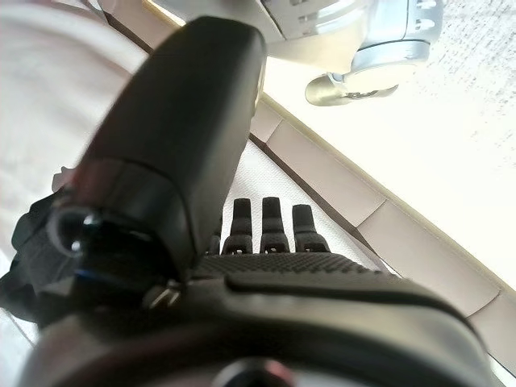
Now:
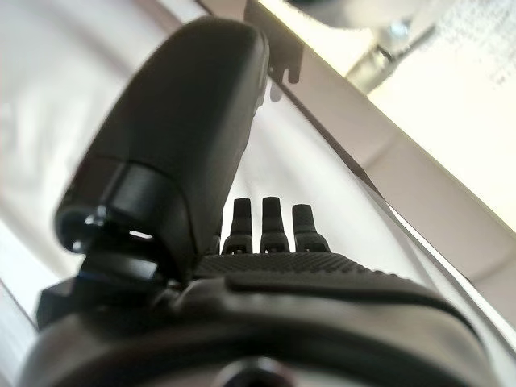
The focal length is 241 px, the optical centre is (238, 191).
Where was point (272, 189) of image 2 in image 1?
hidden
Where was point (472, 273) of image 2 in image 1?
hidden
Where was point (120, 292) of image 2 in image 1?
on the gripper
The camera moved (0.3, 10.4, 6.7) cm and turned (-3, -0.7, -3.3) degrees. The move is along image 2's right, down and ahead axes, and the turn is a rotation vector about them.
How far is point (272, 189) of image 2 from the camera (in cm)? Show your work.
Same point in image 1: hidden, so can't triangulate
Depth ≈ 34.4 cm
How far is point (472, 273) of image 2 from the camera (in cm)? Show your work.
Same point in image 1: hidden, so can't triangulate
Depth ≈ 40.2 cm
